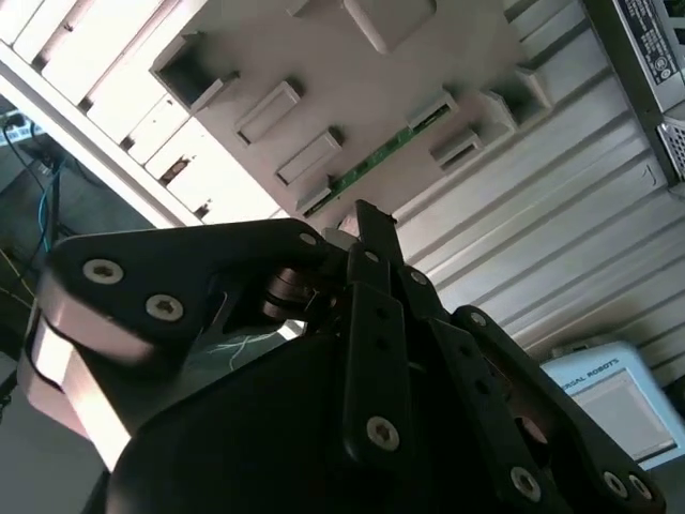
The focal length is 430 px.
the surface at (599, 417) → the surface at (346, 328) length (inches) ... 19
camera depth of the surface at (346, 328) (inches) ... 3
the surface at (163, 105) observed depth (inches) ... 13
nearer the camera, the surface at (660, 321) or the surface at (222, 166) ... surface at (222, 166)
depth at the surface at (599, 417) (inches) ... 18
the surface at (74, 306) observed depth (inches) ... 3
depth of the surface at (558, 275) (inches) ... 16
estimated 3D distance, the surface at (74, 306) to the surface at (558, 275) (inches) ... 16
